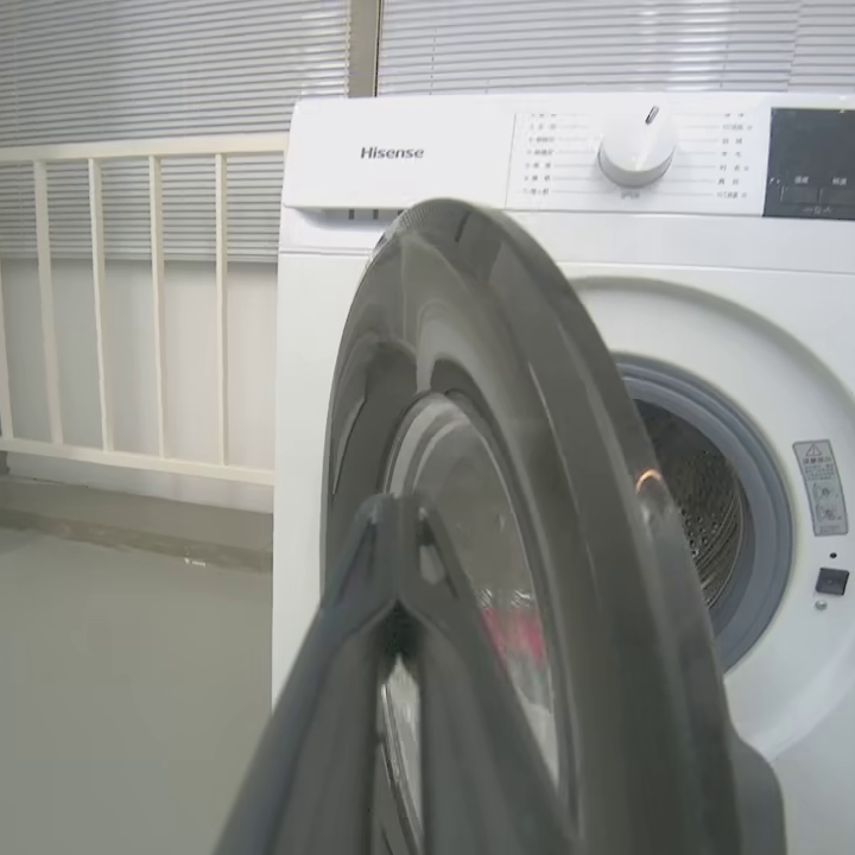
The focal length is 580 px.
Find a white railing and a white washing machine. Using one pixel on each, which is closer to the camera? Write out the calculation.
White railing: pixel (251, 144), depth ≈ 131.6 cm
White washing machine: pixel (800, 239), depth ≈ 42.2 cm
Compare the depths: 42.2 < 131.6
Answer: white washing machine
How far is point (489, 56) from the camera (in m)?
1.294
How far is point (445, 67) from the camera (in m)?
1.324
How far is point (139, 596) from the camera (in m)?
1.412
